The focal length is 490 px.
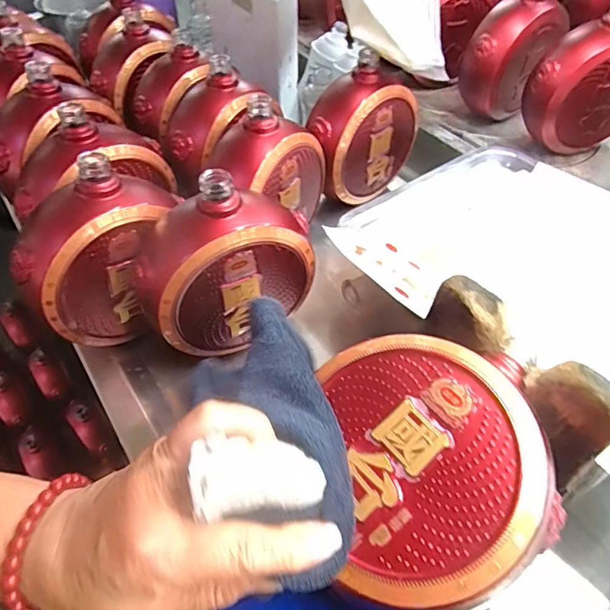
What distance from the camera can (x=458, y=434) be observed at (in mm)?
239

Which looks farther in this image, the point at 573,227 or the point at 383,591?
the point at 573,227

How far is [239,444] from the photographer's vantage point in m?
0.21

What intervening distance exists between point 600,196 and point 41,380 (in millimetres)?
984

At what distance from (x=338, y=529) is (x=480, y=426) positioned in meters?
0.08

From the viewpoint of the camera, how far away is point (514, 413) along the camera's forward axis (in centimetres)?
23.8

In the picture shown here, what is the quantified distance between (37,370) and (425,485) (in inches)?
36.71

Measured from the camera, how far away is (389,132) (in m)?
0.53

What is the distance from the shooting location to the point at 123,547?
0.20 metres

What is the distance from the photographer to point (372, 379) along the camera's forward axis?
26.6 centimetres

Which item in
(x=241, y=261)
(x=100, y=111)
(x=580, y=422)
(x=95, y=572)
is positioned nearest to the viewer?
(x=95, y=572)

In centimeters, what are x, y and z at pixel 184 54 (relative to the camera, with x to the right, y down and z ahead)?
(-12.8, -26.6, 51.6)

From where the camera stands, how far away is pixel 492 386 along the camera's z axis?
24.7 centimetres

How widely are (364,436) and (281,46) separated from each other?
0.52 metres

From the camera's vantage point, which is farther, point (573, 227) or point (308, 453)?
point (573, 227)

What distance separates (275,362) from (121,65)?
0.46 meters

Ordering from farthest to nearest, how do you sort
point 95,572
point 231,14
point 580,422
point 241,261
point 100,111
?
point 231,14 > point 100,111 > point 241,261 > point 580,422 > point 95,572

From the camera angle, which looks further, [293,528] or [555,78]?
[555,78]

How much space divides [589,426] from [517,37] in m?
0.49

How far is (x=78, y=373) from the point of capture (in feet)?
3.51

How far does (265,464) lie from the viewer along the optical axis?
210mm

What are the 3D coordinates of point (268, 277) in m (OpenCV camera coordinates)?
(-0.028, -0.021, 0.374)

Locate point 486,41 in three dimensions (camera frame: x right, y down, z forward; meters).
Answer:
(0.212, -0.309, 0.569)
